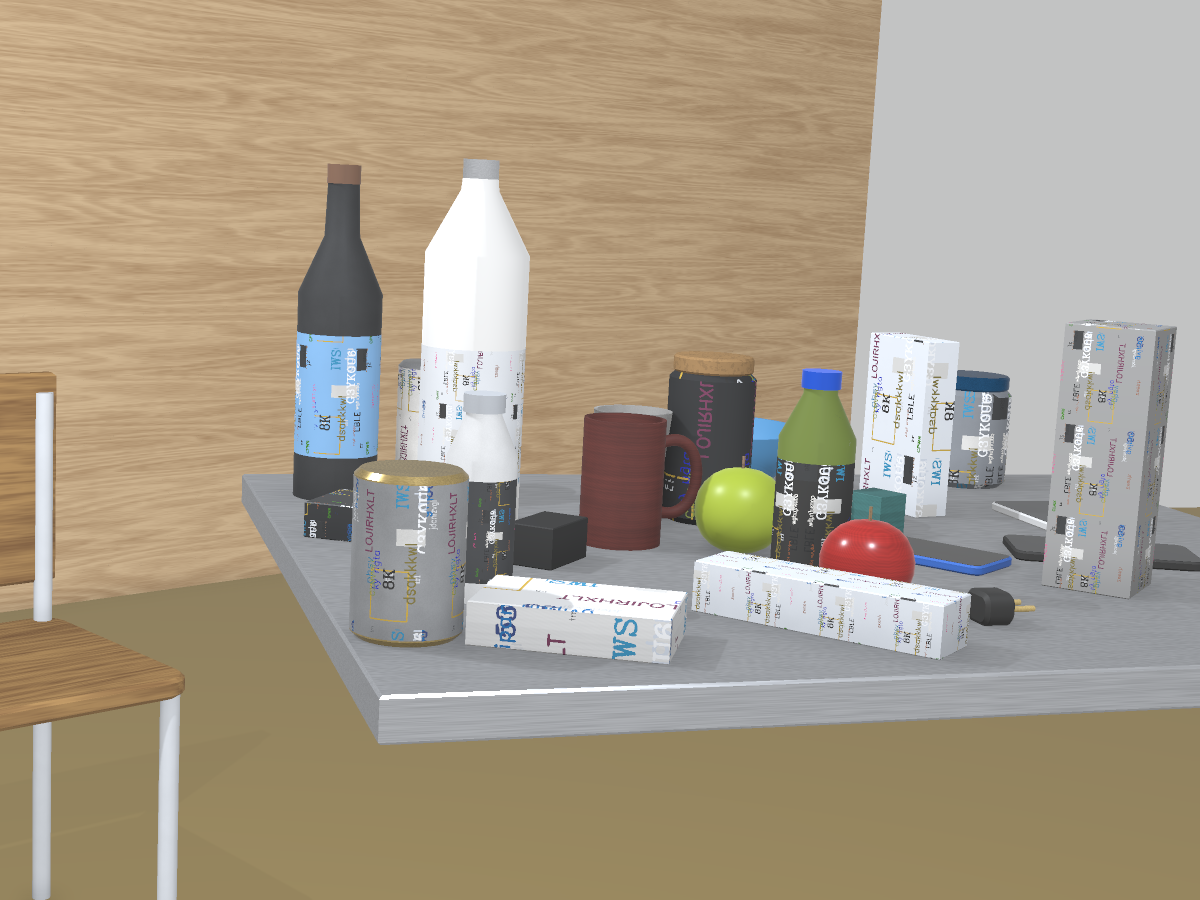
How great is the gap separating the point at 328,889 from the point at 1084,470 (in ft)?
6.28

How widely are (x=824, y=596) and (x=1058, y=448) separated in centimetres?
29.6

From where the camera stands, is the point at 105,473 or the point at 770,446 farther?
the point at 105,473

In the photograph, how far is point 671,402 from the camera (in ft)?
5.19

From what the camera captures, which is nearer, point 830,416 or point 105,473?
point 830,416

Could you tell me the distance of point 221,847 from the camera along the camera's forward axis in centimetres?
310.6

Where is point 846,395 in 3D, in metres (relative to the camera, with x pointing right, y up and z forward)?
(0.970, 0.214, 6.979)

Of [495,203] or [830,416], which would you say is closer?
[830,416]

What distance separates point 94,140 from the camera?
458.8cm

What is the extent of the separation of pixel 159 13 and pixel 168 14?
0.03 meters

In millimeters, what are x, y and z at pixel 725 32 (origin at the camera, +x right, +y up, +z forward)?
(438, 1458, 6193)

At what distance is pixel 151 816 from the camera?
3234mm

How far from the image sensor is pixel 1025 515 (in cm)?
167.8

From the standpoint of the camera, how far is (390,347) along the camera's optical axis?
5361 mm

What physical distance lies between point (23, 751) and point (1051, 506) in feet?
8.80

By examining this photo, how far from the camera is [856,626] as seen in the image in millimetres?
1193

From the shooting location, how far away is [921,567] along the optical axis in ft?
4.77

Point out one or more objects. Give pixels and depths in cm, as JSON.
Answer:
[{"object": "can", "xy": [408, 552], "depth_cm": 111.3}]
